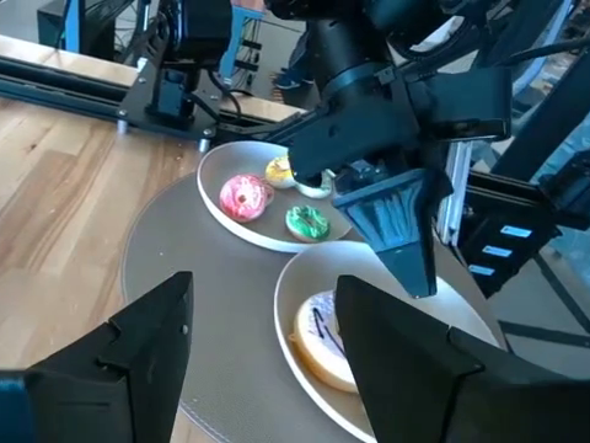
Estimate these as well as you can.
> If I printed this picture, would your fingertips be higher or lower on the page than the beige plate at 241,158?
Lower.
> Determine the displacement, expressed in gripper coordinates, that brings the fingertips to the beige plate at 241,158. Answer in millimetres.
7 millimetres left / 41 millimetres down / 430 millimetres forward.
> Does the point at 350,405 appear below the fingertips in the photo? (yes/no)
Yes.
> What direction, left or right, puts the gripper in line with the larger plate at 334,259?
Right.
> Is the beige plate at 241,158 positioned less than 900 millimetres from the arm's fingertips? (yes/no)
Yes.
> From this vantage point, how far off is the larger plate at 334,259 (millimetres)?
401 millimetres.
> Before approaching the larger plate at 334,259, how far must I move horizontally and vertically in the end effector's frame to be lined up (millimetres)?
87 millimetres right / 113 millimetres down.
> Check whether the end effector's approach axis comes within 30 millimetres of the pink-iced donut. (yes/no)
No.
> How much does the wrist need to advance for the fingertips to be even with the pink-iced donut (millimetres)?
334 millimetres.
